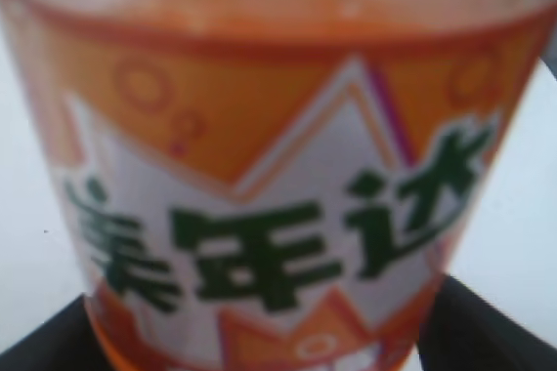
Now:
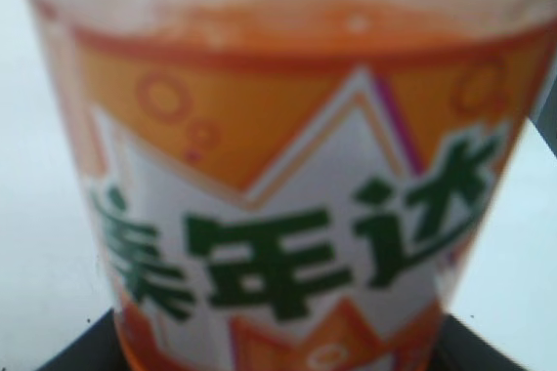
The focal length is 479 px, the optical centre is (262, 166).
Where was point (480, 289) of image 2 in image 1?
[514, 184]
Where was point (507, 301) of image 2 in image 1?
[535, 194]
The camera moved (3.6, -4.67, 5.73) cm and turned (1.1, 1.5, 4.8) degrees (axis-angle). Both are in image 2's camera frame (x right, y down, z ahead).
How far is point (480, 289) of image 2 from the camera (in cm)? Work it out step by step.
In image 1: (514, 184)
Lens distortion: small
Without the rotation = (514, 184) rotated by (-1.1, -1.5, -4.8) degrees = (499, 173)
Shift in y = 173 - 289 = -116 px
Pixels from centre = 173 - 166 = 7 px
Depth = (focal length × move down - pixels from centre × move ahead) / shift = (479 × (-4.67) - 7 × 5.73) / (-116) = (-2236.93 - 40.11) / (-116) = -2277.04 / (-116) = 19.6 cm
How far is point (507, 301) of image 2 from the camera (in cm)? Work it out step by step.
In image 1: (535, 194)
Lens distortion: small
Without the rotation = (535, 194) rotated by (-1.1, -1.5, -4.8) degrees = (521, 181)
Shift in y = 181 - 301 = -120 px
Pixels from centre = 181 - 166 = 15 px
Depth = (focal length × move down - pixels from centre × move ahead) / shift = (479 × (-4.67) - 15 × 5.73) / (-120) = (-2236.93 - 85.95) / (-120) = -2322.88 / (-120) = 19.4 cm
